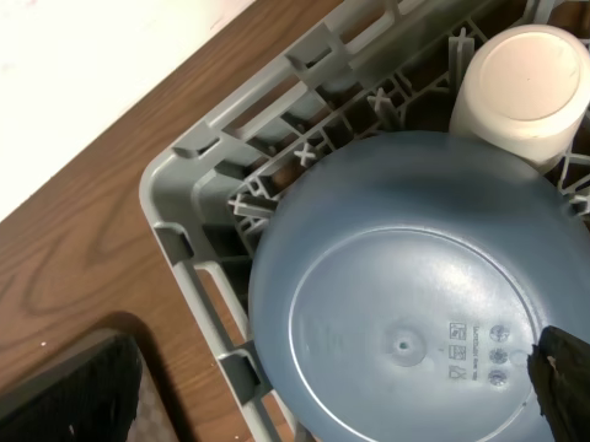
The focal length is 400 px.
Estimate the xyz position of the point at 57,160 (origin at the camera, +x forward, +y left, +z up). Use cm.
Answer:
(43.5, 24.6, 6.3)

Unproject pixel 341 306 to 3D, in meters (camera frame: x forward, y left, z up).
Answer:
(0.190, -0.022, -0.041)

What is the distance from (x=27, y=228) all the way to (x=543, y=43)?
1.674ft

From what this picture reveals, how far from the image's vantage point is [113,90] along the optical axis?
1.263 feet

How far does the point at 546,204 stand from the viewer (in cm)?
16.7

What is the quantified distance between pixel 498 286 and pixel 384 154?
3.14 inches

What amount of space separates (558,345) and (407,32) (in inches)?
9.18

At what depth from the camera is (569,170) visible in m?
0.24

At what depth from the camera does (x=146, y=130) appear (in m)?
0.41

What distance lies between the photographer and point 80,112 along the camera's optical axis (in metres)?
0.39

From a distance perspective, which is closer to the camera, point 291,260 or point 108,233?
point 291,260

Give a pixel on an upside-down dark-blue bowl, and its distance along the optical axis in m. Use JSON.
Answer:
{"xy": [432, 308], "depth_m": 0.173}

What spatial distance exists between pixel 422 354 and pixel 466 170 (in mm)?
86

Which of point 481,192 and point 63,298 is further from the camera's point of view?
point 63,298

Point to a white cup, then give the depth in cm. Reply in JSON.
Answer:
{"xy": [524, 86], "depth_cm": 17.4}

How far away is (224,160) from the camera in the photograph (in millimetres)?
308

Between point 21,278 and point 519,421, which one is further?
point 21,278

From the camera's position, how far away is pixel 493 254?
0.16m

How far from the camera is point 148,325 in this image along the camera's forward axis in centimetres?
39.1
